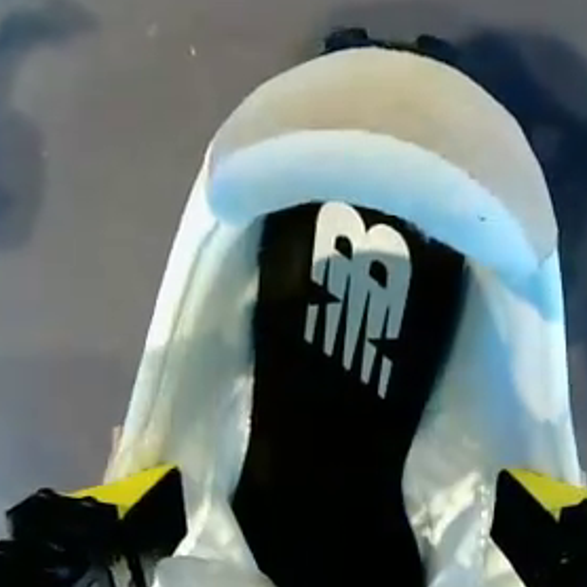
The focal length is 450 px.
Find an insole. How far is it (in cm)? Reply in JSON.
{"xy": [360, 294], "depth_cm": 12.7}
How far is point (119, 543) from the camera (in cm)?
6.8
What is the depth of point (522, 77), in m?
0.144
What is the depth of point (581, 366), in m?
0.175
